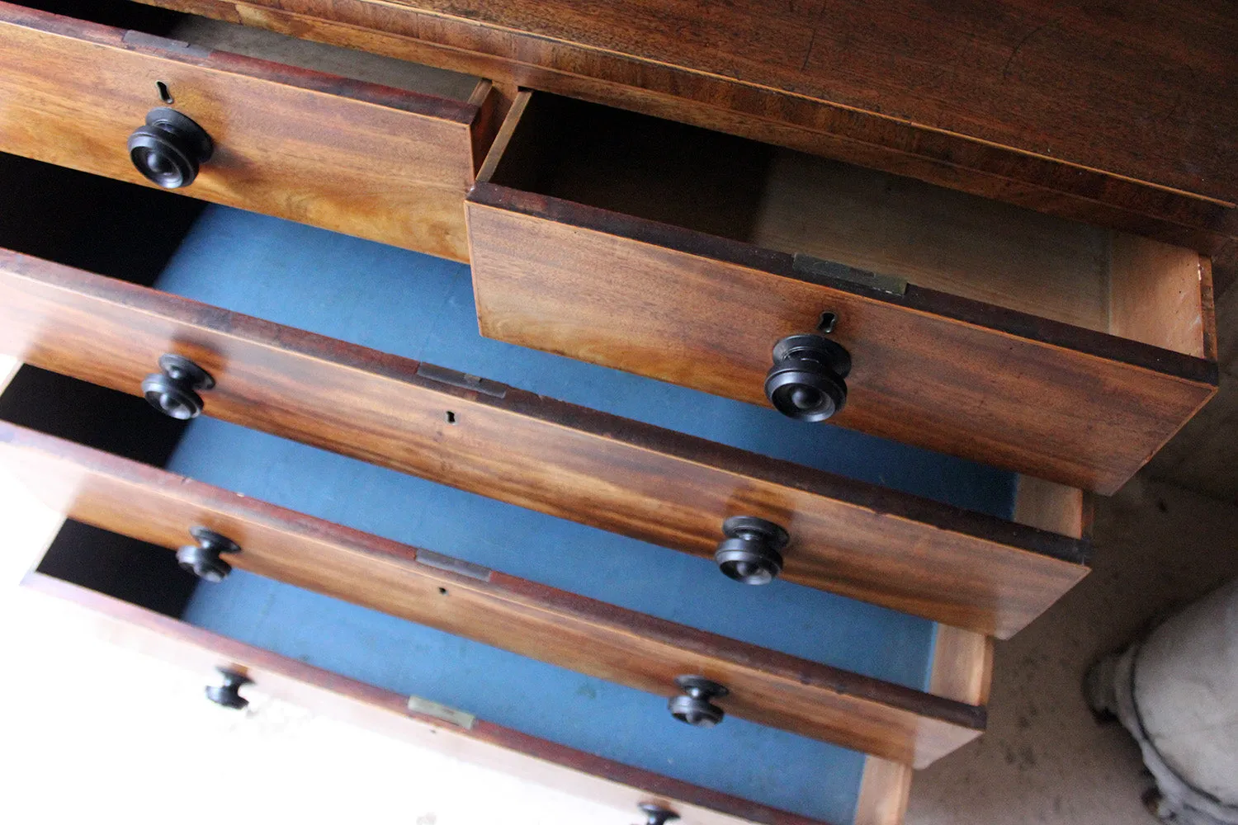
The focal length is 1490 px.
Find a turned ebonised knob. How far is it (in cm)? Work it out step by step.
Position in the image: (807, 378)
Endpoints: (795, 417), (822, 336)
Size in the image = √((822 - 795)² + (417 - 336)²) = 85 px
Actual size ≈ 5.4 cm
Depth = focal length × actual size / size in the image = 1490 × 5.4 / 85 = 94.7 cm
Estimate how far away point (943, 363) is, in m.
0.928
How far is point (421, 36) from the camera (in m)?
0.963
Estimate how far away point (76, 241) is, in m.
1.296
